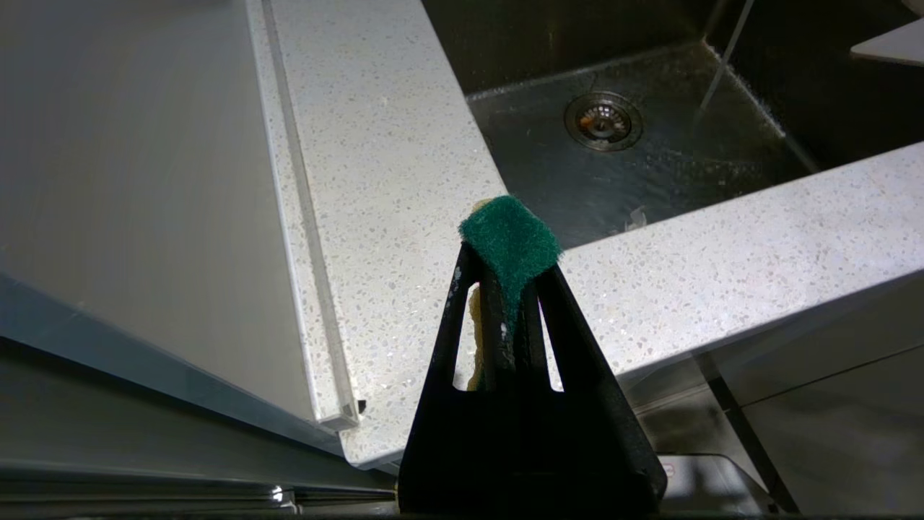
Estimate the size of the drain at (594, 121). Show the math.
Real size ≈ 11.7 cm
Edge pixels: (565, 121), (641, 121)
Size in pixels = 641 − 565 = 76 px
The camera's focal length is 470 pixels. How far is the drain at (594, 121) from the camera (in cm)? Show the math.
Depth = focal length × real size / size in pixels = 470 × 11.7 / 76 = 72.4 cm
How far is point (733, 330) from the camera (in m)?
0.317
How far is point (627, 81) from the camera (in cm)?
75.2
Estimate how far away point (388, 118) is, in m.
0.427
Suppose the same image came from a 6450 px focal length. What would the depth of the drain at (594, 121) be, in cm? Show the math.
Depth = focal length × real size / size in pixels = 6450 × 11.7 / 76 = 993.0 cm
